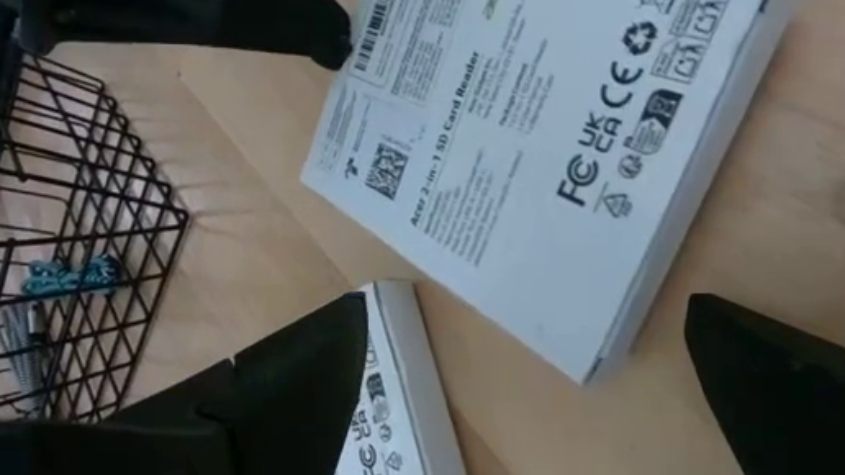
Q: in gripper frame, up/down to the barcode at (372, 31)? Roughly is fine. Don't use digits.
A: Five centimetres up.
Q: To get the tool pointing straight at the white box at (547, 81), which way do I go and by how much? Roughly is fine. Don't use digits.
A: One centimetre right, four centimetres up.
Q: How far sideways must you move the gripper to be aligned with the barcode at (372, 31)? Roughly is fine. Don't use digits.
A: Four centimetres left.
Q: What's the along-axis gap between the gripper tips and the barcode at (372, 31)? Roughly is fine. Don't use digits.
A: Seven centimetres.
